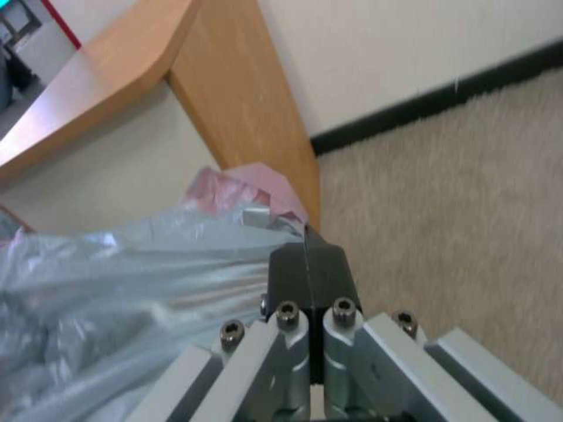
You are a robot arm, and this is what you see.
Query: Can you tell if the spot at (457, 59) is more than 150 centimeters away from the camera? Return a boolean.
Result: false
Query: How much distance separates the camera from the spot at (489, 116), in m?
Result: The spot at (489, 116) sits about 0.625 meters away.
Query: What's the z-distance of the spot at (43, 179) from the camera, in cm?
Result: Looks like 39.0 centimeters.
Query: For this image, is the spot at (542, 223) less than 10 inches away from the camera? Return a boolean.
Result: false
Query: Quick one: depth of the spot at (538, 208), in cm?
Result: Maybe 49.7 centimeters.
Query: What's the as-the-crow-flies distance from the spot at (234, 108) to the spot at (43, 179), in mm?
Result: I get 273 millimeters.
